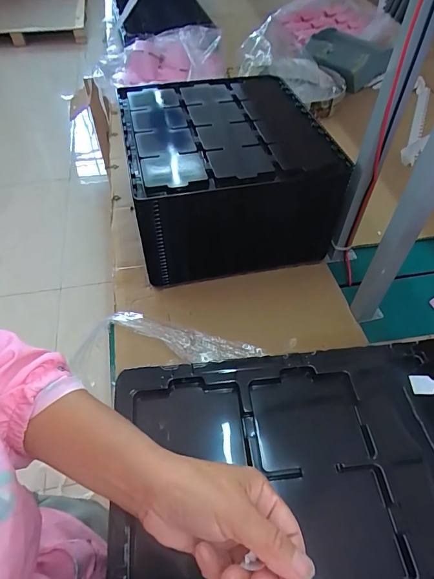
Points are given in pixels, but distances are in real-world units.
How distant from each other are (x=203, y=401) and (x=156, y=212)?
0.301 metres

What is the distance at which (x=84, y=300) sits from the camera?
162.5 cm

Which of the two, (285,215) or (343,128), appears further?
(343,128)

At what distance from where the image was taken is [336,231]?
68.8cm

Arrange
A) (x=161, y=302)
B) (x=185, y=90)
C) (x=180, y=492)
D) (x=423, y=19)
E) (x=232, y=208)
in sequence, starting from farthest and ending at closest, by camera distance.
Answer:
(x=185, y=90) → (x=161, y=302) → (x=232, y=208) → (x=423, y=19) → (x=180, y=492)

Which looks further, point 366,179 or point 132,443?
point 366,179

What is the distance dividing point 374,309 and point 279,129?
1.185 ft

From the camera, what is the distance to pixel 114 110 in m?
1.105

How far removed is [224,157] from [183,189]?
0.117 meters

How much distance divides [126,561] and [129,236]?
1.962ft

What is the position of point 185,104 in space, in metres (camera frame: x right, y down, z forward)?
(-0.061, -0.358, 0.735)

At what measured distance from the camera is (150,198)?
0.534 m

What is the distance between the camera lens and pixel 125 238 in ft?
2.537

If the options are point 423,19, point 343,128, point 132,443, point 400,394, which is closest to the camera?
point 132,443

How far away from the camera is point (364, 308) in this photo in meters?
0.651

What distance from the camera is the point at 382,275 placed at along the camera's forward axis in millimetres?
582

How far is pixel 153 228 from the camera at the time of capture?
58.5 centimetres

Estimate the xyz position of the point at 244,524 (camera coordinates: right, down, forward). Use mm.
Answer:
(16, 137, 221)

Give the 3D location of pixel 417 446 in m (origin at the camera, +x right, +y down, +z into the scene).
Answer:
(0.175, 0.137, 0.331)

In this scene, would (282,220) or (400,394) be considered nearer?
(400,394)

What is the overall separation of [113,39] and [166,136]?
3.910 feet

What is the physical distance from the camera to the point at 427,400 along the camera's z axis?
356mm

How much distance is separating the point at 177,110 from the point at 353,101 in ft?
2.307
